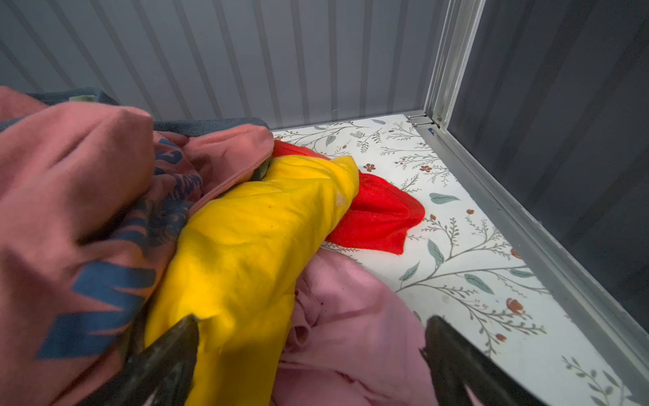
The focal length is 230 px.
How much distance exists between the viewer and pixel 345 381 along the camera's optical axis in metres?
0.135

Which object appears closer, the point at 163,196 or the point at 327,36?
the point at 163,196

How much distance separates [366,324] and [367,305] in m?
0.019

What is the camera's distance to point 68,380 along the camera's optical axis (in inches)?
2.77

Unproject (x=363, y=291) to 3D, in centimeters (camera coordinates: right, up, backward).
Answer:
(4.1, -7.2, -18.7)

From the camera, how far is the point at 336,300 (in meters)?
0.178

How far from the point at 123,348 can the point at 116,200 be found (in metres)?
0.055

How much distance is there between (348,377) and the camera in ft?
0.445

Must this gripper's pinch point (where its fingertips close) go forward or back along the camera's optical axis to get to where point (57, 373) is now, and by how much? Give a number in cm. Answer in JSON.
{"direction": "back", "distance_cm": 2.7}

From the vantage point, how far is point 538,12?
10.16 inches

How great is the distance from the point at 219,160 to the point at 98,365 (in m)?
0.157

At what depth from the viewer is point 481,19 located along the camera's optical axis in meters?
0.340

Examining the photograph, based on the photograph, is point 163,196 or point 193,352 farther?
point 163,196

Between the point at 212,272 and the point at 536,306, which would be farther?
the point at 536,306

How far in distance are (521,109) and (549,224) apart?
139mm

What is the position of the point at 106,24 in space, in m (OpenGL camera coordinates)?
(-0.308, 0.243, -0.340)

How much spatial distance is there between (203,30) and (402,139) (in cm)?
35.1

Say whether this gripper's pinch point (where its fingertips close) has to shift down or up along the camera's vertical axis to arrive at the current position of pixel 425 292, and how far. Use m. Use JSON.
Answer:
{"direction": "down", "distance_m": 0.027}

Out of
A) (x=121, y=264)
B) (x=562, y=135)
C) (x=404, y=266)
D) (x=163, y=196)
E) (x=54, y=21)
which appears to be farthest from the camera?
(x=54, y=21)

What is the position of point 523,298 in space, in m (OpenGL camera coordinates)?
(0.173, -0.078, -0.187)

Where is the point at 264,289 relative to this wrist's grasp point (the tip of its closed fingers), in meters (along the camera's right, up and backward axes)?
(-0.021, 0.012, -0.007)

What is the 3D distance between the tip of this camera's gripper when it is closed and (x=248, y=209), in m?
0.070

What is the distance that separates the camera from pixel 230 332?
86 mm

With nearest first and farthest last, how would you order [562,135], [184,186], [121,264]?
[121,264] < [184,186] < [562,135]

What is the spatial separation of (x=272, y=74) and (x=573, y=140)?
1.346ft

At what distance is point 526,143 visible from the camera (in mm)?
291

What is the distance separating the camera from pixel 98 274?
73 mm
